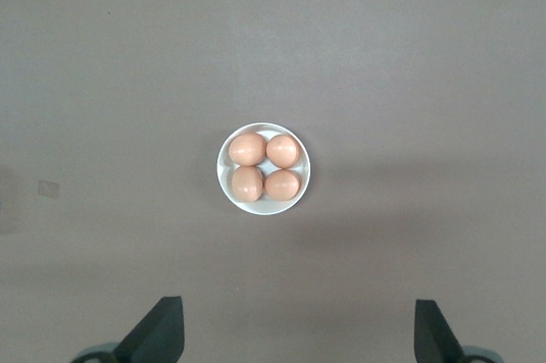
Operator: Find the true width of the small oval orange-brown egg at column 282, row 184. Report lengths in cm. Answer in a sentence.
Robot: A gripper closing on the small oval orange-brown egg at column 282, row 184 needs an opening of about 4.6 centimeters.
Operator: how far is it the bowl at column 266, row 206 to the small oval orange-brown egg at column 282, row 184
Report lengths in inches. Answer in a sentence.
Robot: The distance separating the bowl at column 266, row 206 and the small oval orange-brown egg at column 282, row 184 is roughly 1.5 inches.
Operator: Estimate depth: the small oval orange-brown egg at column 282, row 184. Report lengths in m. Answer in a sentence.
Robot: Looking through the camera, the small oval orange-brown egg at column 282, row 184 is about 0.508 meters away.
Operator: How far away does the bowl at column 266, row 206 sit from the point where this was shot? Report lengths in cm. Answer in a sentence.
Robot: The distance between the lens and the bowl at column 266, row 206 is 52.0 centimeters.
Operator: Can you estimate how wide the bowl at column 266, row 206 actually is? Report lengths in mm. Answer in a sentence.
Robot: The bowl at column 266, row 206 measures 121 millimeters across.
